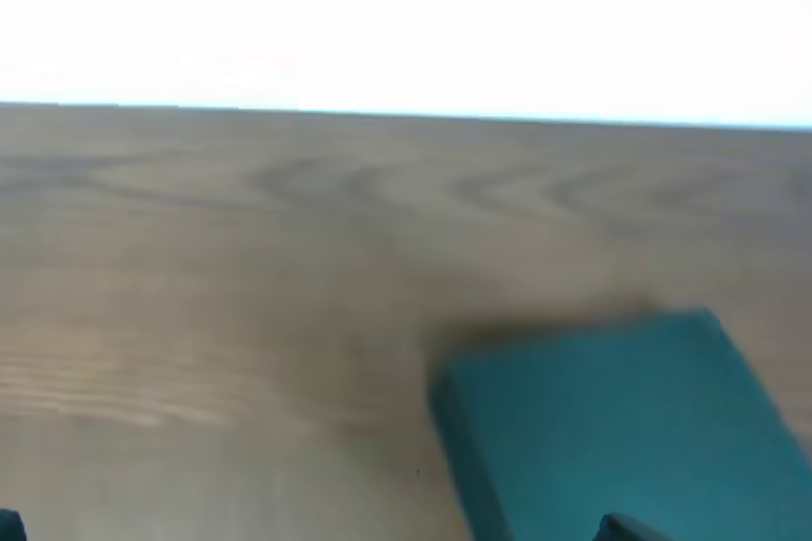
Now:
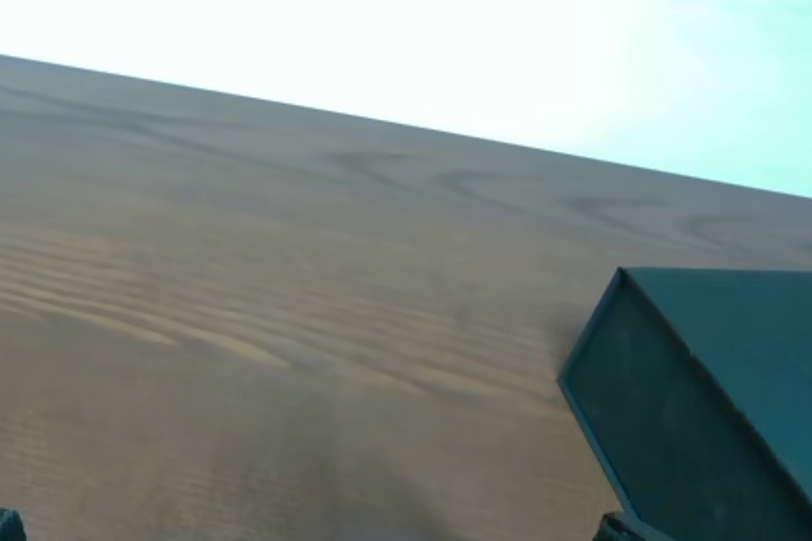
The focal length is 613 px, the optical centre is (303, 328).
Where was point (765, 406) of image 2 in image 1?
[511, 480]
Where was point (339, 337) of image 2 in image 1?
[272, 392]
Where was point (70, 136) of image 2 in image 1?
[33, 208]
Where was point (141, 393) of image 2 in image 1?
[147, 470]
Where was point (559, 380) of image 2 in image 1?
[427, 400]
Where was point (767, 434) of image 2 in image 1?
[505, 503]
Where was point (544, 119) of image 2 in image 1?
[443, 88]
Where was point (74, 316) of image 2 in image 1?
[88, 412]
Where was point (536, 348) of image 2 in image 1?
[415, 371]
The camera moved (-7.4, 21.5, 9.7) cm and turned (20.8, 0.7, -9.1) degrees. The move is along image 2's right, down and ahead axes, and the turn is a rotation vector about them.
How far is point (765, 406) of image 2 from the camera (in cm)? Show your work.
Same point in image 1: (511, 480)
Lens distortion: small
Corrected for the turn = (511, 480) rotated by (-20.8, -0.7, 9.1) degrees = (490, 790)
Disparity in y = 790 − 406 = 384 px
Pixels from centre = 790 − 328 = 462 px
Depth = (focal length × move down − pixels from centre × move ahead) ÷ disparity = (613 × 21.5 − 462 × 9.7) ÷ 384 = (13179.5 − 4481.4) ÷ 384 = 8698.1 ÷ 384 = 22.7 cm
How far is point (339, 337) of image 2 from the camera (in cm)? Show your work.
Same point in image 1: (272, 392)
Lens distortion: small
Corrected for the turn = (272, 392) rotated by (-20.8, -0.7, 9.1) degrees = (231, 629)
Disparity in y = 629 − 337 = 292 px
Pixels from centre = 629 − 328 = 301 px
Depth = (focal length × move down − pixels from centre × move ahead) ÷ disparity = (613 × 21.5 − 301 × 9.7) ÷ 292 = (13179.5 − 2919.7) ÷ 292 = 10259.8 ÷ 292 = 35.1 cm
